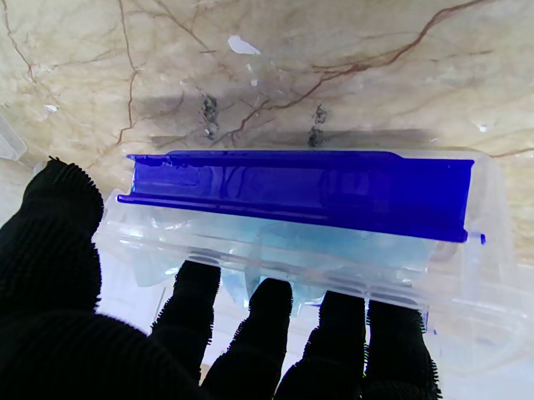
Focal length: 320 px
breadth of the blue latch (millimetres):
28
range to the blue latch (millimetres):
122
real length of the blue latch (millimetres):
141
